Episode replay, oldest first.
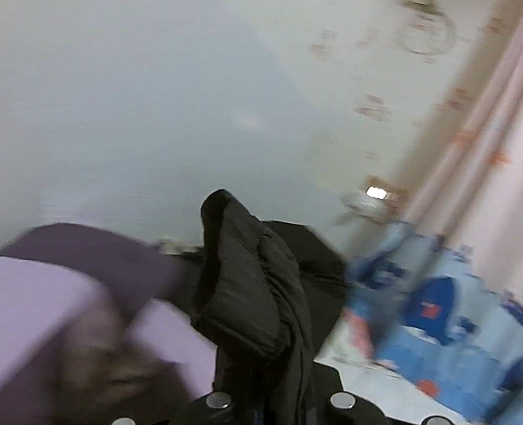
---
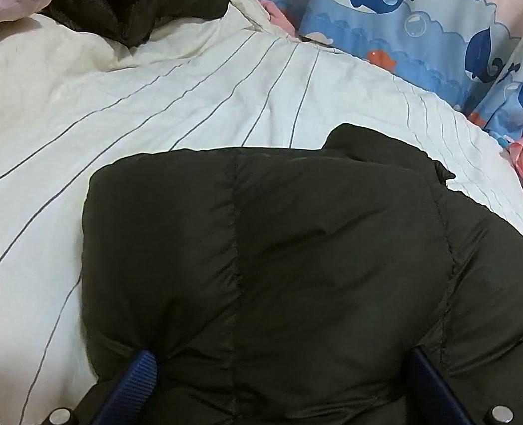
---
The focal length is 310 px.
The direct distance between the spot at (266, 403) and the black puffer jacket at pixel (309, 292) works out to 0.047 m.
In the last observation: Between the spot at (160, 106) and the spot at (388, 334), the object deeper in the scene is the spot at (160, 106).
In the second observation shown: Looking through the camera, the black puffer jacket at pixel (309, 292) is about 0.116 m away.
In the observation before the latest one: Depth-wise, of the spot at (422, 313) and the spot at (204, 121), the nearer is the spot at (204, 121).
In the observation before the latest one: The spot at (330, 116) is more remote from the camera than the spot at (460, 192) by 0.248 m.
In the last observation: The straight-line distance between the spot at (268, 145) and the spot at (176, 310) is 0.248 m.
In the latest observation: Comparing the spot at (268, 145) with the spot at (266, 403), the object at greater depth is the spot at (268, 145).
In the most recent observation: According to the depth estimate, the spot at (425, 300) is 0.117 m from the camera.
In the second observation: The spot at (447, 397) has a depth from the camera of 0.068 m.
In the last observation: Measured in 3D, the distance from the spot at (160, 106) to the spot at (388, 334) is 0.332 m.
